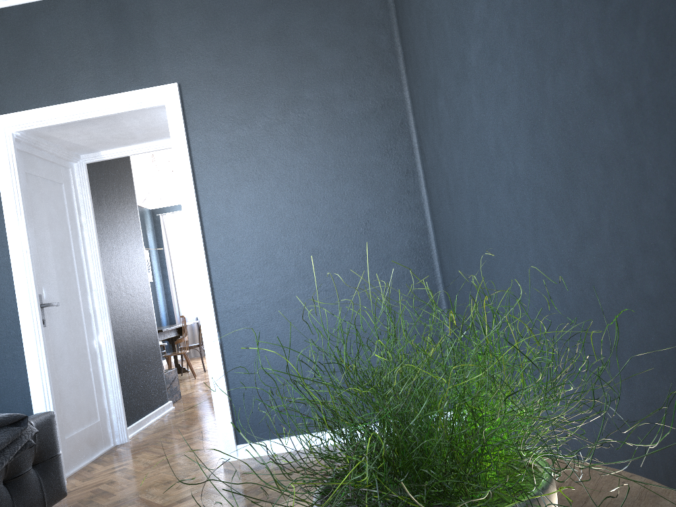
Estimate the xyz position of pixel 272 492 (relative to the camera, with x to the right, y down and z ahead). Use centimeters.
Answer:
(-31, 109, 278)

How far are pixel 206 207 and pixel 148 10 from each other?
1.26 meters

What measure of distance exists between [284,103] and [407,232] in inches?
42.0

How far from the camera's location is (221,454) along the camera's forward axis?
3477 mm

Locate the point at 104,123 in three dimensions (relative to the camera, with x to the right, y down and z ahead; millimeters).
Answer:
(-1551, -924, 3890)

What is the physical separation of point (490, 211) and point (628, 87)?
3.48ft

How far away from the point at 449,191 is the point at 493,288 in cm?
71

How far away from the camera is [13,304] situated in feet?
11.7

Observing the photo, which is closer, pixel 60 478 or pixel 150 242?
pixel 60 478

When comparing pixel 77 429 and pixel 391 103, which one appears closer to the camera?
pixel 391 103

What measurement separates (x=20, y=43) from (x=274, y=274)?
2127 millimetres

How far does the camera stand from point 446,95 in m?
2.37

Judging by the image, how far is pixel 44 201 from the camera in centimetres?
403

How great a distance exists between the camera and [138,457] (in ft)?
12.8

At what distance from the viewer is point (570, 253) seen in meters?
1.28

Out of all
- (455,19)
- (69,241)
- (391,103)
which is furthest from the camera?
(69,241)

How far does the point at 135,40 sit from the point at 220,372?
6.82ft

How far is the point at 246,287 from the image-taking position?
3.50 meters

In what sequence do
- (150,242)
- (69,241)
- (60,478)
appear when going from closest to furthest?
(60,478) < (69,241) < (150,242)

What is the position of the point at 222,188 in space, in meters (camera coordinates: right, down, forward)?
(-0.69, -0.45, 3.52)

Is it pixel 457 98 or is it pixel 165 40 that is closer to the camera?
pixel 457 98

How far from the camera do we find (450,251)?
2.96m

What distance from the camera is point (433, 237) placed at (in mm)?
3455
